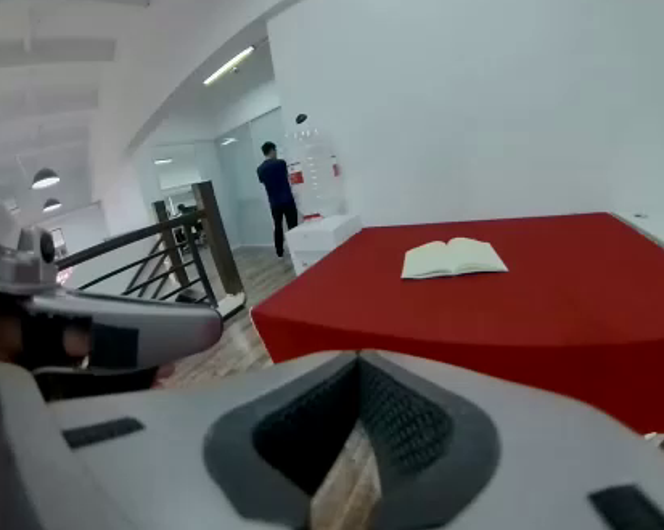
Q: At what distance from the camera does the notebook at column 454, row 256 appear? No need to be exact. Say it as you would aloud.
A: Sixty-eight centimetres.
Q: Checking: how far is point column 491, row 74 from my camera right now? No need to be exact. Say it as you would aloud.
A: Sixty-nine centimetres.
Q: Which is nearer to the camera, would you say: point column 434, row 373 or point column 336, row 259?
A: Point column 434, row 373.
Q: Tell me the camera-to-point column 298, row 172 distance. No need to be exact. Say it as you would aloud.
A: One hundred ten centimetres.
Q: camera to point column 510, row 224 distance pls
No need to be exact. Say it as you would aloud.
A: Eighty-five centimetres.
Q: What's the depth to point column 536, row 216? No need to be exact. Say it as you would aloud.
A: Eighty-four centimetres.
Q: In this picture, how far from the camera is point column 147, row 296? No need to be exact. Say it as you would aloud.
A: Three hundred ten centimetres.
